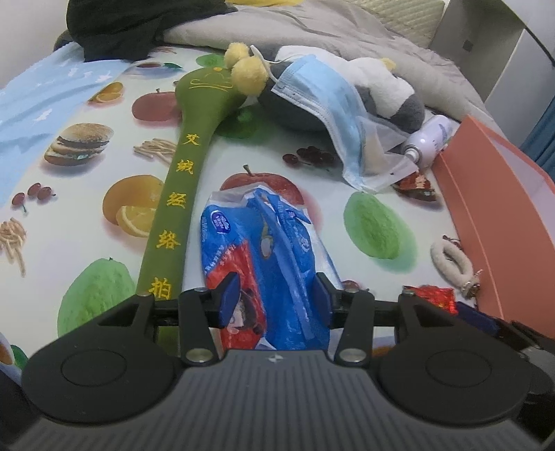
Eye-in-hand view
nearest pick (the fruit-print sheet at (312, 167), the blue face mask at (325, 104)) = blue face mask
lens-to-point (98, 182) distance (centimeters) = 22
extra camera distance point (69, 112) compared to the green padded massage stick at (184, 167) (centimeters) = 7
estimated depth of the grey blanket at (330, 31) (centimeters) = 63
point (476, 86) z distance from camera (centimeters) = 138
